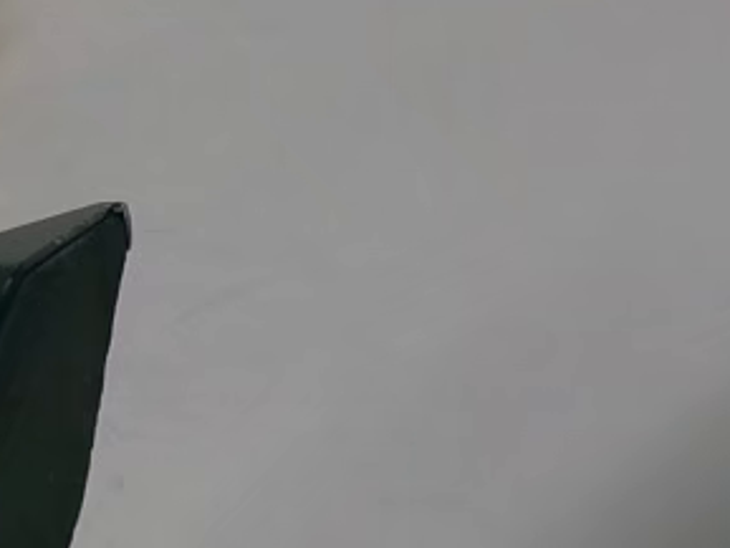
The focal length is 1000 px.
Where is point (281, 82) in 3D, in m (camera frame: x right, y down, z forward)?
(-0.022, -0.050, 0.256)

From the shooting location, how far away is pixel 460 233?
222 millimetres

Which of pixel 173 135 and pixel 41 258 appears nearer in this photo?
pixel 41 258

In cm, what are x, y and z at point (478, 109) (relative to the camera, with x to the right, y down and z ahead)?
(2.8, -4.0, 24.0)

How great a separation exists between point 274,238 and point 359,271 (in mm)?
23

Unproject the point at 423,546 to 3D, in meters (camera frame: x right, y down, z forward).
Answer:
(0.011, 0.050, 0.186)

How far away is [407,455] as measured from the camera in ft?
0.646

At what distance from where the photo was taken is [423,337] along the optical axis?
0.211m

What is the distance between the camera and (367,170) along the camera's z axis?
0.237 metres

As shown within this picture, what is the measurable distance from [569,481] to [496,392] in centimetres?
2.4

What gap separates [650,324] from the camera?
0.199 metres

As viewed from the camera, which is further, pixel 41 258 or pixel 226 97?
pixel 226 97

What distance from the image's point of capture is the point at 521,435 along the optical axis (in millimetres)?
193

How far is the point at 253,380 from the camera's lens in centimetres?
21.3

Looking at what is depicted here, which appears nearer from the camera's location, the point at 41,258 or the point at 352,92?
the point at 41,258

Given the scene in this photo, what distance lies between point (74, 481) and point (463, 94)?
175 mm

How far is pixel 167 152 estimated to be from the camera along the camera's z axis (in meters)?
0.251

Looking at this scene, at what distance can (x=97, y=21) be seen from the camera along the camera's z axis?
282mm

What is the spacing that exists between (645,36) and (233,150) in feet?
0.348

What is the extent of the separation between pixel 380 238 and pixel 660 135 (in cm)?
6.9
